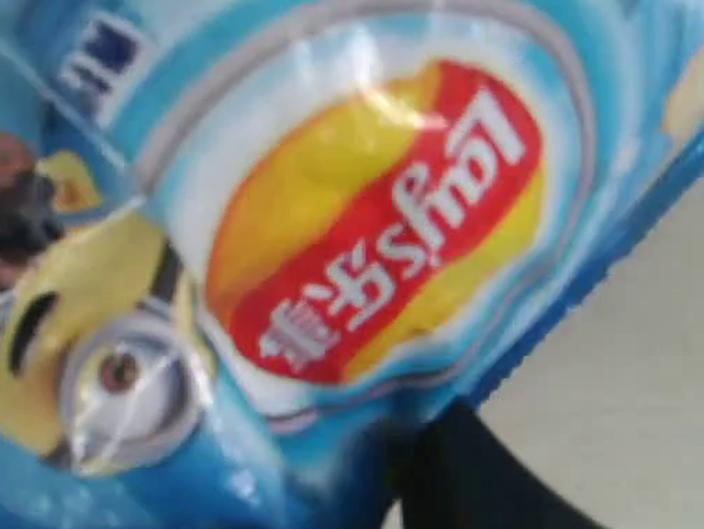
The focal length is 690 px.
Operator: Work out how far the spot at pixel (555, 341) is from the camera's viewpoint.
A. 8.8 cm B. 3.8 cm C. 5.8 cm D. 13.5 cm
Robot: D
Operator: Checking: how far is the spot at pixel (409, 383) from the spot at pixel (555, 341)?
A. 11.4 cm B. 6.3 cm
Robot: B
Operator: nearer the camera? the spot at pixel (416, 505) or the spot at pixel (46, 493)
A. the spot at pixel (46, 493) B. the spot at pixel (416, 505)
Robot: A
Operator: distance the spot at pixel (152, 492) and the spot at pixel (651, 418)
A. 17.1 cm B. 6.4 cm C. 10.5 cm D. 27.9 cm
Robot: C
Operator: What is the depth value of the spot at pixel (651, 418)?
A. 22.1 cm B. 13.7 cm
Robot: B
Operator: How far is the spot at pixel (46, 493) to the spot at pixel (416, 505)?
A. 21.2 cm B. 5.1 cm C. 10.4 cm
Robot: B
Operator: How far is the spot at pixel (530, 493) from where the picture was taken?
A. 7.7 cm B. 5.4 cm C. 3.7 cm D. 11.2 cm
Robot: A
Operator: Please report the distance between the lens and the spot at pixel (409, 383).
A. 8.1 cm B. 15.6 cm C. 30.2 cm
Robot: A
